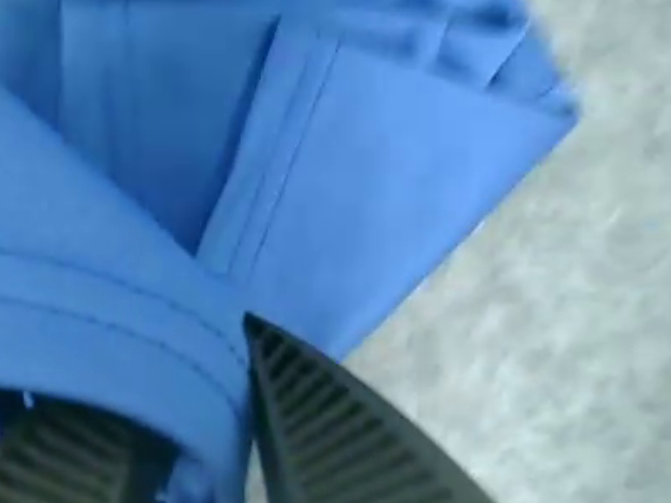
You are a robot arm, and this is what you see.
### What's the depth to the blue shirt at (x=271, y=117)?
[A] 42.5 cm
[B] 19.4 cm
B

### Camera distance of pixel (x=656, y=458)?
[A] 46.3 cm
[B] 13.4 cm
[C] 24.9 cm
C

### is pixel (x=666, y=371) more distant from the lens than pixel (x=429, y=33)
[A] Yes
[B] No
A

### How far is it from pixel (x=576, y=16) over to the blue shirt at (x=271, y=117)?
[A] 17.9 cm
[B] 4.5 cm
[C] 9.0 cm
C

### Estimate depth: pixel (x=568, y=14).
[A] 34.3 cm
[B] 21.4 cm
[C] 55.0 cm
[D] 88.0 cm
B

### Can you tell how far pixel (x=588, y=359) is from the camera?
[A] 13.8 cm
[B] 24.0 cm
[C] 41.9 cm
B

### Along the viewing direction, how far away is pixel (x=395, y=304)?
[A] 30.9 cm
[B] 21.6 cm
B

